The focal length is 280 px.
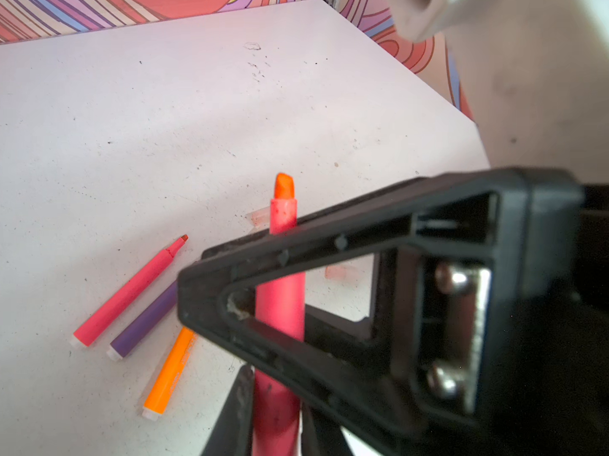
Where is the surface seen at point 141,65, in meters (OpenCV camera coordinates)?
(-0.242, -0.223, 0.390)

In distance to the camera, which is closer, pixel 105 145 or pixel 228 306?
pixel 228 306

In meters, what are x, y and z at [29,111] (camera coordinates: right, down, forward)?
(-0.328, -0.129, 0.302)

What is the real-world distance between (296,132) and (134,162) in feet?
0.72

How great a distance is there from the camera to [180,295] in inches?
3.09

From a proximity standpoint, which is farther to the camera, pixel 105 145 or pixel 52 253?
pixel 105 145

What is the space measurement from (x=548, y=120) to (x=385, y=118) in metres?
0.44

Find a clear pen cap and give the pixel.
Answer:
(258, 217)

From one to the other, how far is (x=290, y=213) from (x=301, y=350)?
39 millimetres

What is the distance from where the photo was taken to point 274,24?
54.5cm

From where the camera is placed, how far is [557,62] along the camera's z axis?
6.9 centimetres

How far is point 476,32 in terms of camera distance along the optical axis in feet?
0.26

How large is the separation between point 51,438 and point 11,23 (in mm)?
507

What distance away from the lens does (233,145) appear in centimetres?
36.4

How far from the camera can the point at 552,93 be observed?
73 millimetres

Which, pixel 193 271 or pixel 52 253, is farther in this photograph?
pixel 52 253

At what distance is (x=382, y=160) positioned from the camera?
428mm

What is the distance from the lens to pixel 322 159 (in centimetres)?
39.6
